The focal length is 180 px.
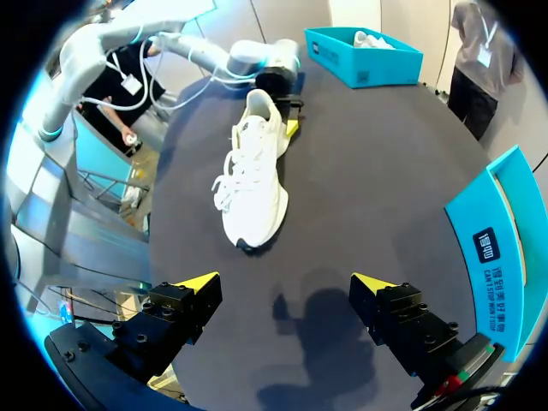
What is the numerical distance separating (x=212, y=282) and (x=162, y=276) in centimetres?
32.6

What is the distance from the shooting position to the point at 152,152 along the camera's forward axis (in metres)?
1.873

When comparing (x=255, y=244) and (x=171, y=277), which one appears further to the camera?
(x=171, y=277)

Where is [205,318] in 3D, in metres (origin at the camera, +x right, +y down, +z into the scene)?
(-0.046, 0.062, 0.083)

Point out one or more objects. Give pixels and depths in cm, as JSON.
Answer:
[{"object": "shoe", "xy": [253, 180], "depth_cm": 26.5}]

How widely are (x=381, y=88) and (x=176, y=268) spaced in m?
0.727

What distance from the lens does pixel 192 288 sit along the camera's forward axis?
3.28 inches

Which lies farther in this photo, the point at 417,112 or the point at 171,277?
the point at 417,112

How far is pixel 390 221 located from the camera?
270 mm

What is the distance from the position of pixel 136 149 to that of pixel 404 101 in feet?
10.831

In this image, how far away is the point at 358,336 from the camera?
0.696 ft

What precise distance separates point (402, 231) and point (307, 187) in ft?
0.609

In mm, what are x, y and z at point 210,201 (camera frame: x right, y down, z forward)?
(-158, -19, 354)

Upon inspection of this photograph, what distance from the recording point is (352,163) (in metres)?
0.324

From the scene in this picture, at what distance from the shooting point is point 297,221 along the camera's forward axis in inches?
11.91

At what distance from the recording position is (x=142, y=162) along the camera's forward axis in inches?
73.35

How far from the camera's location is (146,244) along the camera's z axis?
60.0 centimetres

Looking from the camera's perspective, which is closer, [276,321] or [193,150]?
[276,321]
